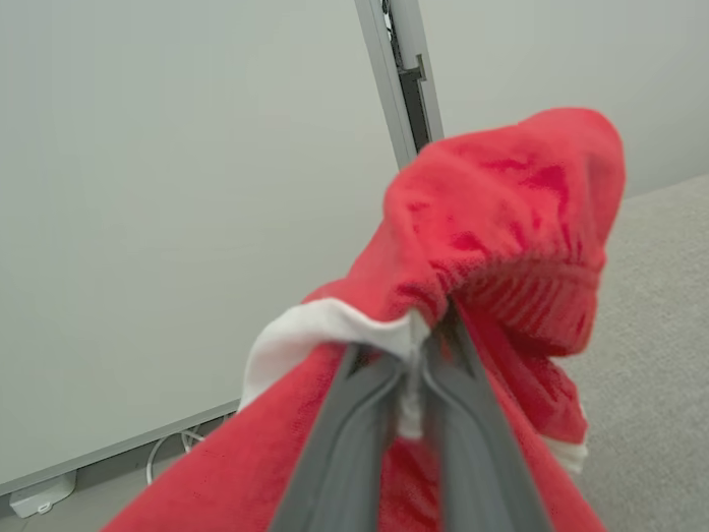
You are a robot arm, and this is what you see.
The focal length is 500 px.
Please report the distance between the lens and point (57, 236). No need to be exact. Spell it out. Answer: Sixty-eight centimetres
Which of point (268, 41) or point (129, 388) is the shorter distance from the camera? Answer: Point (268, 41)
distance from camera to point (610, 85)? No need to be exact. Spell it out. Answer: Seventy centimetres
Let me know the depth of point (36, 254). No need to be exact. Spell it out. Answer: Sixty-nine centimetres
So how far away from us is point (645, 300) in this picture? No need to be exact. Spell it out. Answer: Thirty-one centimetres
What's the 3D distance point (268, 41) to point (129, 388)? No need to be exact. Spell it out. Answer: Fifty-five centimetres
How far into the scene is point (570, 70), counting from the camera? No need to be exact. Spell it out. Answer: Sixty-nine centimetres
